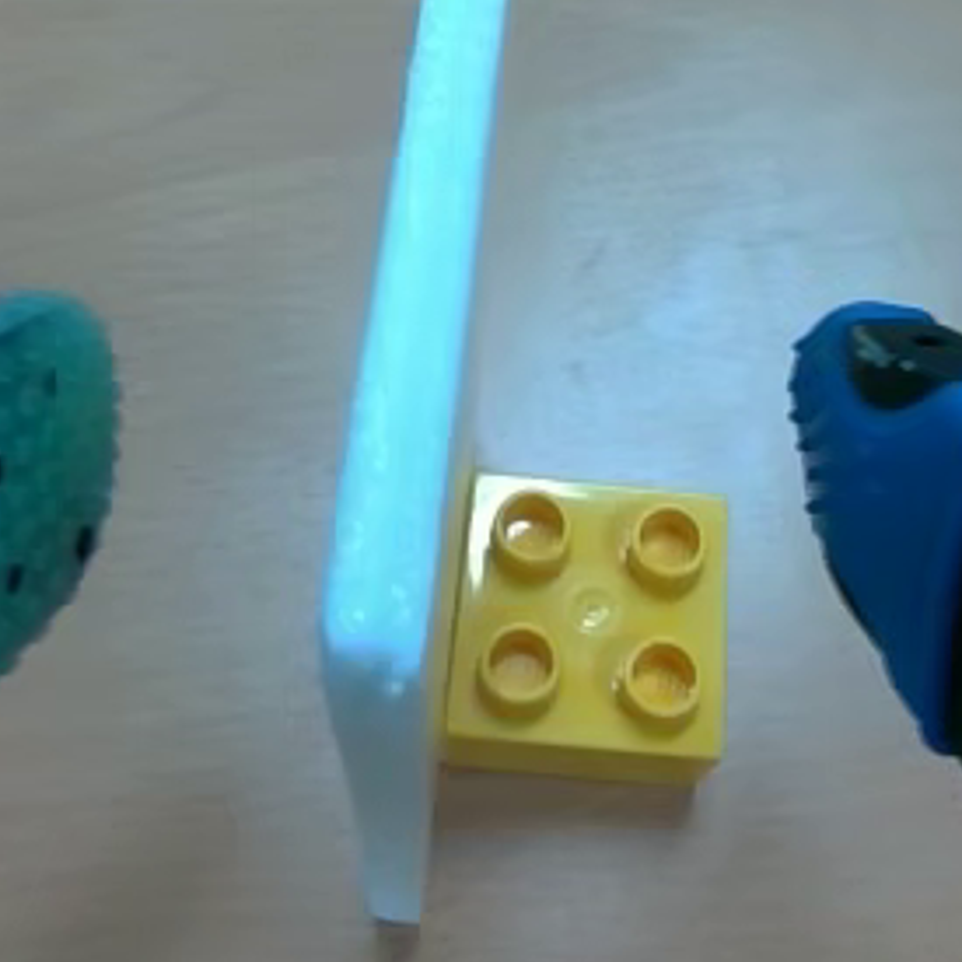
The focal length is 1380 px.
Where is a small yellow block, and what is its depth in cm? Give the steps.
Pixel: (585, 624)
Opposite edges: (579, 773), (604, 487)
Apparent size = sqrt((604 - 579)^2 + (773 - 487)^2) = 287 px
Actual size ≈ 3.5 cm
Depth = focal length * actual size / apparent size = 1380 * 3.5 / 287 = 16.8 cm
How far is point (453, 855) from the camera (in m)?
0.176
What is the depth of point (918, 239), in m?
0.223
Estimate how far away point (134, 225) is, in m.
0.214
